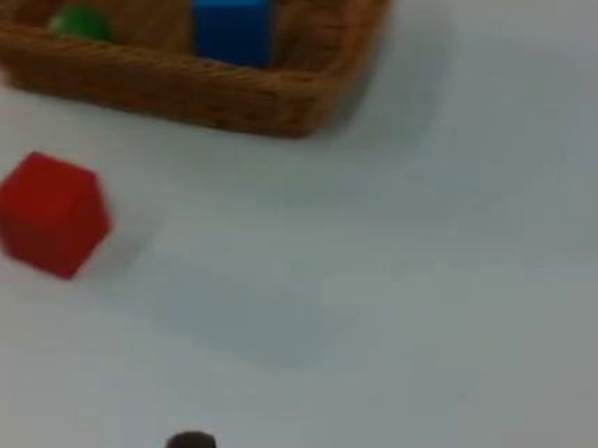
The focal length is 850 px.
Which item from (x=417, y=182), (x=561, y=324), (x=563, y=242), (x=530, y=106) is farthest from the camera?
(x=530, y=106)

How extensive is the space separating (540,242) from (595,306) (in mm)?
52

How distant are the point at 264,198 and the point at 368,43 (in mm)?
119

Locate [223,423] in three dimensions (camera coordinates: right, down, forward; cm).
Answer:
(-3.8, 10.2, 42.7)

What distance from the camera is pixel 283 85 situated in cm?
50.9

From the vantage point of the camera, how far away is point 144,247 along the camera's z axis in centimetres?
50.8

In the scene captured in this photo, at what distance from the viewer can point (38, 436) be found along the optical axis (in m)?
0.422

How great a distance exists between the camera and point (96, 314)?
474 mm

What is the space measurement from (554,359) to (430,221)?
0.372 feet

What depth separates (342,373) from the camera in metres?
0.448

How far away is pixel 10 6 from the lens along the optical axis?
0.624 m

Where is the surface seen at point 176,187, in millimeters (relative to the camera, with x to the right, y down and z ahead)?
(-79, -23, 543)

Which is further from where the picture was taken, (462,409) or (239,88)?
(239,88)

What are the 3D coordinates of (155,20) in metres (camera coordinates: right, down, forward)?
(-0.108, -0.153, 0.645)

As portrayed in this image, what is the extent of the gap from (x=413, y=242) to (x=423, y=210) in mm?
27

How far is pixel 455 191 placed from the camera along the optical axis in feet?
1.768

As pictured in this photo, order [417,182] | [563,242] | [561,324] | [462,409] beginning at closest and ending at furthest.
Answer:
[462,409]
[561,324]
[563,242]
[417,182]

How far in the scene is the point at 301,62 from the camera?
612mm

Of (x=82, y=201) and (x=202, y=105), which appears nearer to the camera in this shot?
(x=82, y=201)

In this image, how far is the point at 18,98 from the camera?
60.3 centimetres

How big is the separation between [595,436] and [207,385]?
0.195m

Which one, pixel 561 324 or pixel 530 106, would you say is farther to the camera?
pixel 530 106

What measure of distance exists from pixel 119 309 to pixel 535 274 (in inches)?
9.38
